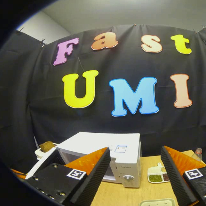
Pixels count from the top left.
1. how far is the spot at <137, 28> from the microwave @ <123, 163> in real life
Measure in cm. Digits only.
109.0
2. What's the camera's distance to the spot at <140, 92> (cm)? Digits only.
66.0
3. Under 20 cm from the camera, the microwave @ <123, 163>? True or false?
False.
